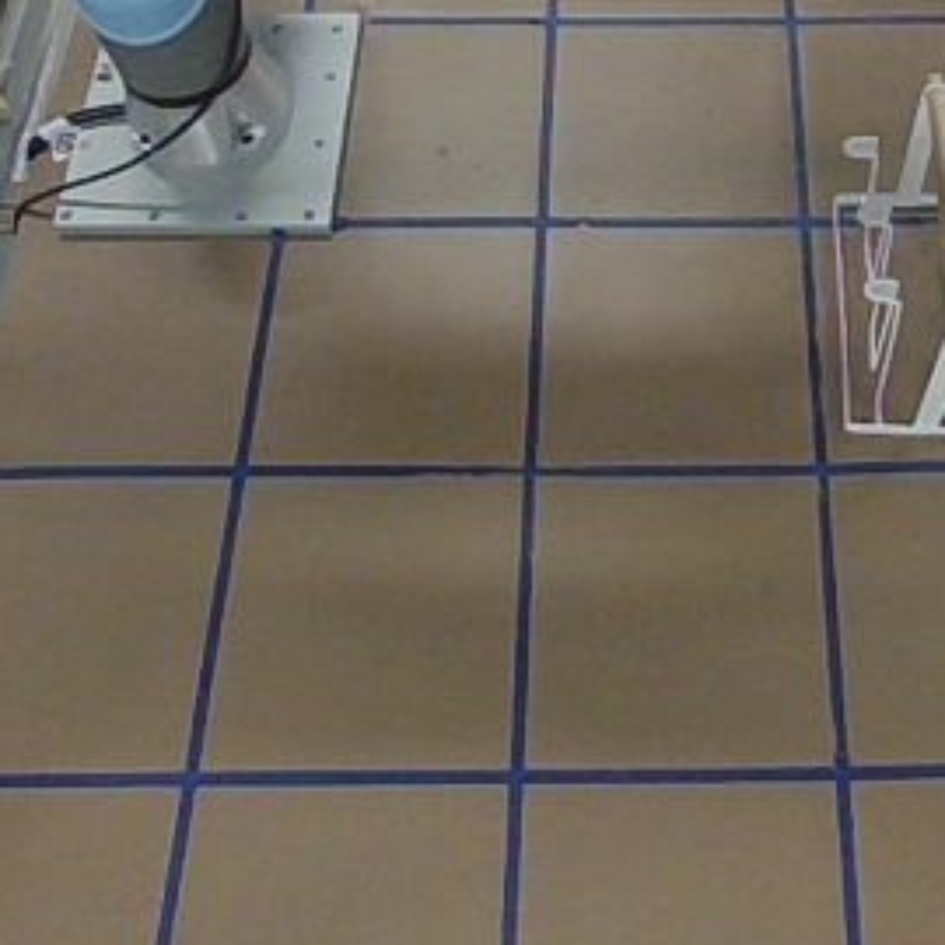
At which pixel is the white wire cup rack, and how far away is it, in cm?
(922, 323), 111.2 cm
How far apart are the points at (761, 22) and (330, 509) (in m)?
0.63
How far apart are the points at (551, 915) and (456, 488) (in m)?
0.33
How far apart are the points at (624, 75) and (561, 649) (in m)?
0.56
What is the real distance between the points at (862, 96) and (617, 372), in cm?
37.6
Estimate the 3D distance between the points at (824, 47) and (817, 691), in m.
0.62
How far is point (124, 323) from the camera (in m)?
1.13
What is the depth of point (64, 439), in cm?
107.8
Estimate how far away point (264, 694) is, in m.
0.97
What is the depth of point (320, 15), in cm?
129.2
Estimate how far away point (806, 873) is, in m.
0.91
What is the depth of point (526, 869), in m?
0.92
